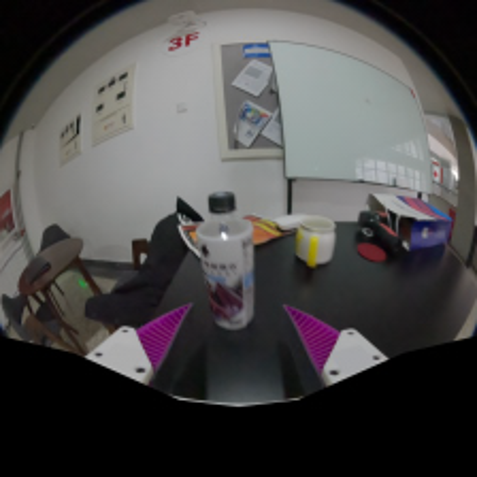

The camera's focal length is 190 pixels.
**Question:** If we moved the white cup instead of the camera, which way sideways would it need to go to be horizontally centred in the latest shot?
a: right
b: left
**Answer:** b: left

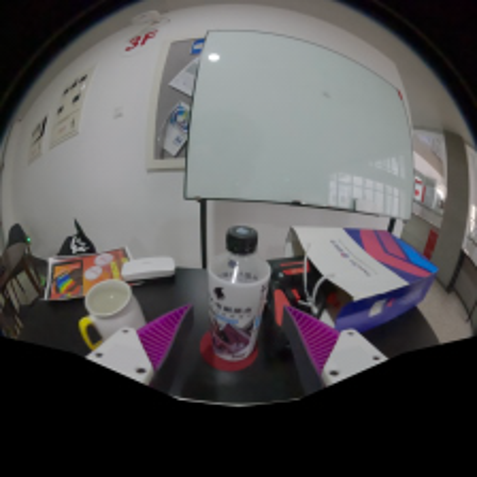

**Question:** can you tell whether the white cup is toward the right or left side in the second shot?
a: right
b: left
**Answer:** b: left

